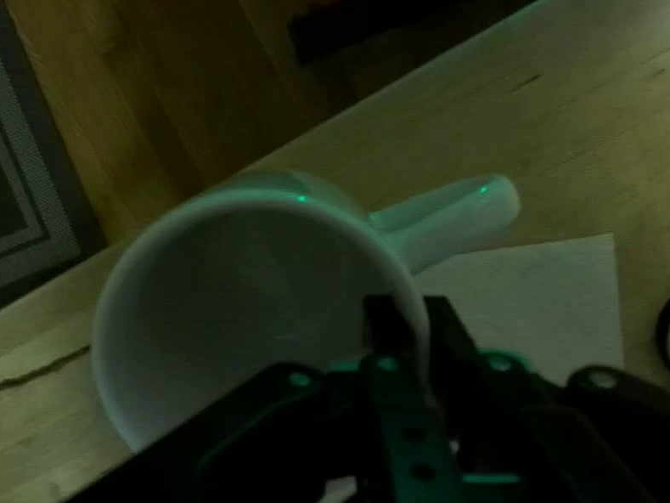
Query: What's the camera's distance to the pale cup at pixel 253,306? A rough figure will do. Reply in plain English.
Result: The range from the camera to the pale cup at pixel 253,306 is 21 centimetres.
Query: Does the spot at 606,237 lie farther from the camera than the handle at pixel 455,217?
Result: Yes
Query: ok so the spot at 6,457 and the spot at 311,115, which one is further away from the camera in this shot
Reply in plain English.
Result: Comparing the spot at 311,115 and the spot at 6,457, the more distant object is the spot at 311,115.
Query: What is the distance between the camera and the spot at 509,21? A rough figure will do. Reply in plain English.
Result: Relative to the camera, the spot at 509,21 sits at a depth of 28 centimetres.
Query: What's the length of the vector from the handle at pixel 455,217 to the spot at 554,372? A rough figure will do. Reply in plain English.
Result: A string stretched from the handle at pixel 455,217 to the spot at 554,372 would measure 16 centimetres.
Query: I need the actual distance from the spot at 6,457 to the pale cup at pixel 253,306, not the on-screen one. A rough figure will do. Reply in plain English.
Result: The spot at 6,457 and the pale cup at pixel 253,306 sit about 23 centimetres from each other.
